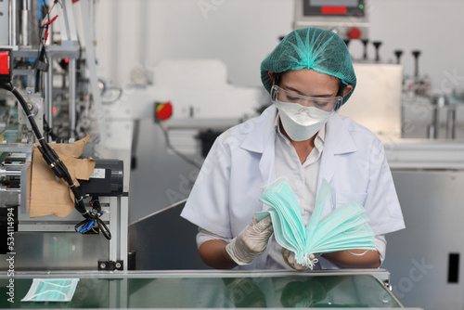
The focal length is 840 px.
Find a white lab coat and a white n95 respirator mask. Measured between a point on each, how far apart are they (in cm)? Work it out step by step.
White lab coat: at (255, 172), depth ≈ 230.0 cm
White n95 respirator mask: at (302, 112), depth ≈ 216.7 cm
Offset in the image plane ≈ 19.6 cm
Depth offset = 230.0 - 216.7 = 13.3 cm
Straight-line distance = √(offset in the image plane² + depth offset²) = √(19.6² + 13.3²) = 23.7 cm
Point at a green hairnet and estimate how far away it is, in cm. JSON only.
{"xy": [311, 56], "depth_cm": 213.4}
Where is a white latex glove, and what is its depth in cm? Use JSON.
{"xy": [251, 241], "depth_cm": 198.7}
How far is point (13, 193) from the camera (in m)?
2.00
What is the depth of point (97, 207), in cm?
206.7
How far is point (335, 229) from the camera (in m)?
1.96
